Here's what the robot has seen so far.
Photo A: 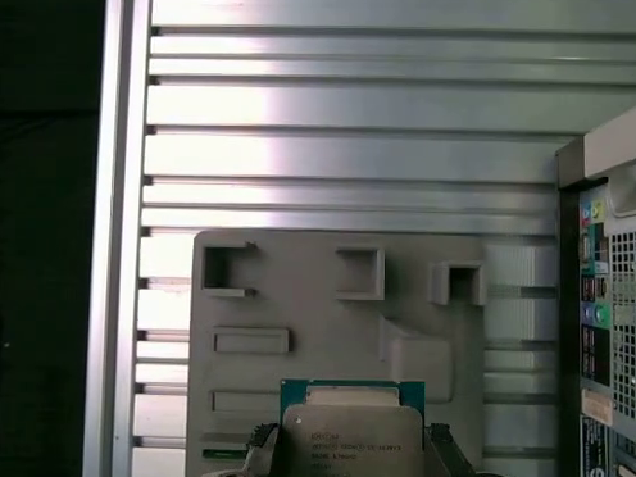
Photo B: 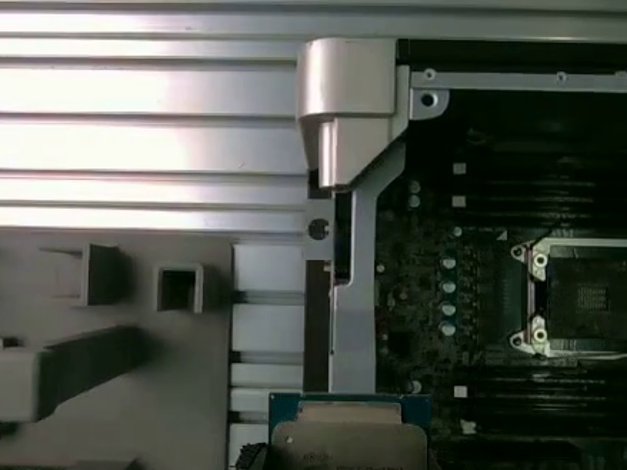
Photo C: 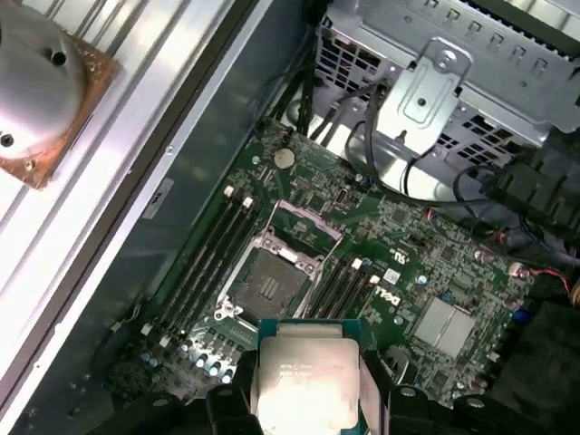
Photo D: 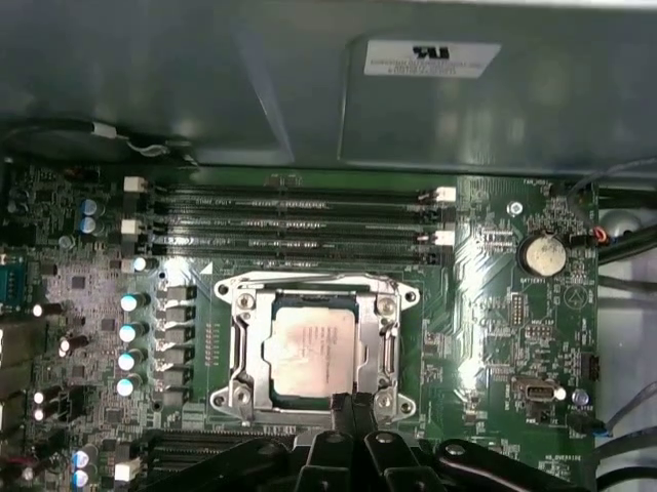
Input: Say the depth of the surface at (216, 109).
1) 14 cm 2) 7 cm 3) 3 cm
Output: 1
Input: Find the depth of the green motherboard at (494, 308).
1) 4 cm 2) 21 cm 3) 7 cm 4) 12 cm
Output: 2
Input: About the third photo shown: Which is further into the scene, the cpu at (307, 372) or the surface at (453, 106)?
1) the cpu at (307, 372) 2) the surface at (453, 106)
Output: 2
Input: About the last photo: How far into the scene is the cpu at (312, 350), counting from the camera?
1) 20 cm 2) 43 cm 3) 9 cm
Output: 1
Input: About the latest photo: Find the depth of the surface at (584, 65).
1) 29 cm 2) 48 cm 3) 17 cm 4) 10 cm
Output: 4
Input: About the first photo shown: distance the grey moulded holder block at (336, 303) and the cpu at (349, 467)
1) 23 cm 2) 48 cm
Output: 1
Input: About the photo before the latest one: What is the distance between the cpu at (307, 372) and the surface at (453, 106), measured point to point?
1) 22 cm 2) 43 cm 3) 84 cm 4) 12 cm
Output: 1
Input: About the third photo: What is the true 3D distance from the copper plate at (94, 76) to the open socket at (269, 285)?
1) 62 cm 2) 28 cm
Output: 2
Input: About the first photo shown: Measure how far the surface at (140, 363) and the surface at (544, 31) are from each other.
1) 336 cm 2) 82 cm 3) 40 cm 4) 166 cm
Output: 3
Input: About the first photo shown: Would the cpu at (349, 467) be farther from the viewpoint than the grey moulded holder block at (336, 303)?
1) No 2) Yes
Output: 1
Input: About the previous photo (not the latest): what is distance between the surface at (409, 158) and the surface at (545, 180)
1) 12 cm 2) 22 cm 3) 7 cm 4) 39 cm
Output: 1
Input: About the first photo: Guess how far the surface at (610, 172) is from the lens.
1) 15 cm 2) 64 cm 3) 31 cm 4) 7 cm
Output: 3
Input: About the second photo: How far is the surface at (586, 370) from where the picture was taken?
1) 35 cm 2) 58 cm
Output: 1
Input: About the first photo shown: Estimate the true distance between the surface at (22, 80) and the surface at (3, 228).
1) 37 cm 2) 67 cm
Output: 1
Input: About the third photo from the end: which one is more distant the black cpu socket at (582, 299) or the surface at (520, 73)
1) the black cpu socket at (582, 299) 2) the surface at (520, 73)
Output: 1
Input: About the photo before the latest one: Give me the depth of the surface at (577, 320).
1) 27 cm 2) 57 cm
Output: 1
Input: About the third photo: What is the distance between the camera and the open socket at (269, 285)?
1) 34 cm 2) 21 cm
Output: 1
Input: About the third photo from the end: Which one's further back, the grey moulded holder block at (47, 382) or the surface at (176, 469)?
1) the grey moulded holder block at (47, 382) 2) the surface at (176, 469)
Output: 2
